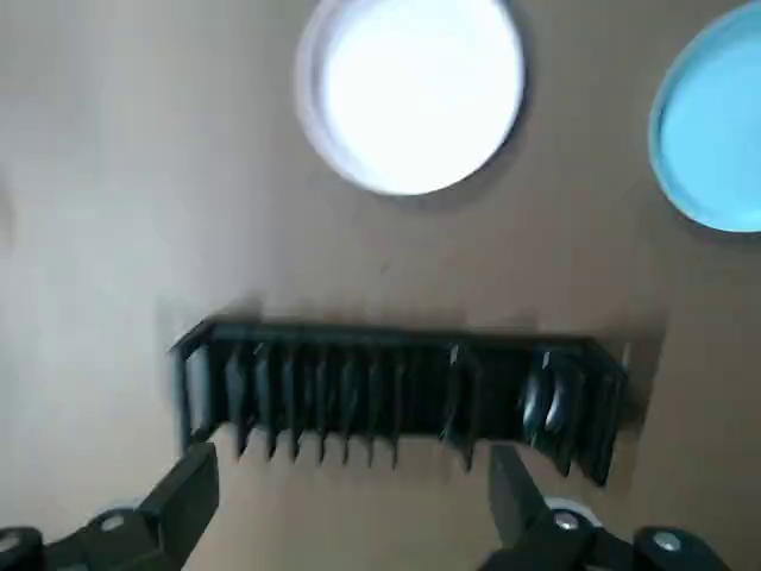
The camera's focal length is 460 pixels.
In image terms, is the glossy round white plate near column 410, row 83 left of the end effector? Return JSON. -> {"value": false}
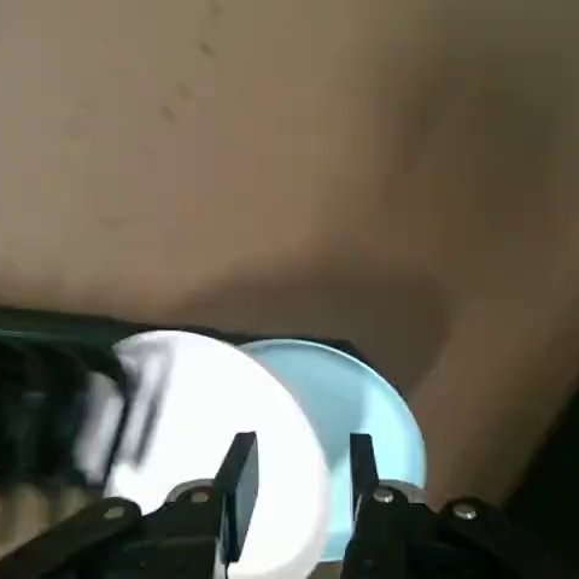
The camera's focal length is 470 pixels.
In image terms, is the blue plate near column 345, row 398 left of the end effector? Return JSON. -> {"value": false}
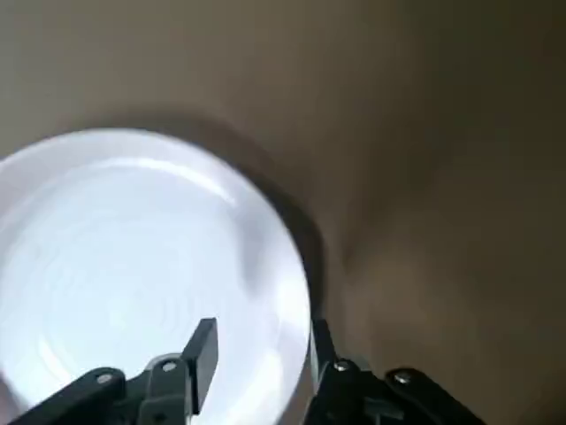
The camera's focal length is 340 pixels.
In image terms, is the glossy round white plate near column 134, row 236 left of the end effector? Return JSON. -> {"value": true}
